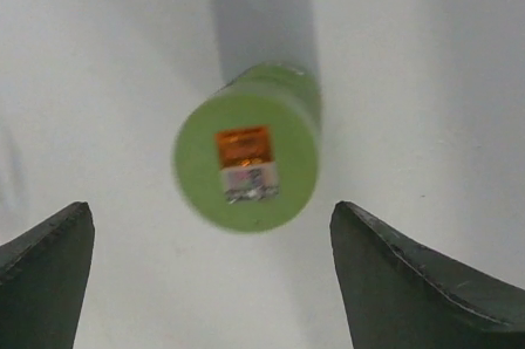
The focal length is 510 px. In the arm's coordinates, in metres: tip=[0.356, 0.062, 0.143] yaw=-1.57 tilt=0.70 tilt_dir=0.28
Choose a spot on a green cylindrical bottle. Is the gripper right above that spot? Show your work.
Green cylindrical bottle: at (249, 134)
Going straight down, the gripper lands at: (227, 190)
Error right in the picture ≈ 0.007 m
Error up in the picture ≈ 0.020 m
Picture right, in the arm's axes = (cos(yaw), sin(yaw)) = (cos(-1.57), sin(-1.57)) = (0.001, -1.000)
Picture up, in the arm's axes = (-sin(yaw), cos(yaw)) = (1.000, 0.001)
Move = error right × picture right + error up × picture up = 0.007 × (0.001, -1.000) + 0.020 × (1.000, 0.001) = (0.020, -0.007) m
Goal = tip + move = (0.356, 0.062) + (0.020, -0.007) = (0.376, 0.055) m
Length of the move = √(0.020² + (-0.007)²) = 0.021 m
Lined up (within 0.02 m)? 0.021 ≥ 0.02, so no
